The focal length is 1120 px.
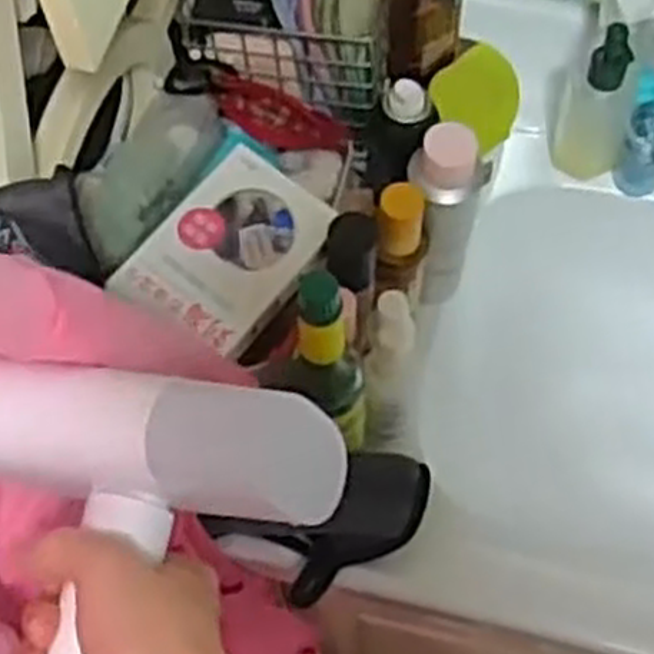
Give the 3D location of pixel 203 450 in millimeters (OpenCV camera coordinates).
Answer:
(-52, 52, 482)

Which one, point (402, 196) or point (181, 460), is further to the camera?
point (402, 196)

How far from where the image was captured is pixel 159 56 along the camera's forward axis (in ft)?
2.532

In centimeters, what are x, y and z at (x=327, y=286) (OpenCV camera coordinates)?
(0.0, -2.1, 57.2)

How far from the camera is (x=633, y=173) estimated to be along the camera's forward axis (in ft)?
2.895

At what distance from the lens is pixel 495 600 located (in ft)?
2.581

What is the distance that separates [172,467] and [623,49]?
0.473 m

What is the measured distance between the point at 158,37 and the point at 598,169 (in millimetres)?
355

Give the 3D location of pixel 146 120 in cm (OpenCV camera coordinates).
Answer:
(-12.5, -14.3, 78.2)

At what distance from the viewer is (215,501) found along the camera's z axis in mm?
486

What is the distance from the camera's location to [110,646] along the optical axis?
441 millimetres

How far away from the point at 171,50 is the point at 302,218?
17.5cm

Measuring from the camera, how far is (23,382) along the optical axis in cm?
54.2

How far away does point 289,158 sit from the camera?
2.530ft

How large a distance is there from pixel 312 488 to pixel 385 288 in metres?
0.274

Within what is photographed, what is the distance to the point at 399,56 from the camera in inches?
30.73

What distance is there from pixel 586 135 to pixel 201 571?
1.660ft

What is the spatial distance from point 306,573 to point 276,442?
25.8cm

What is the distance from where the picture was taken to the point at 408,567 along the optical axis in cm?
77.5
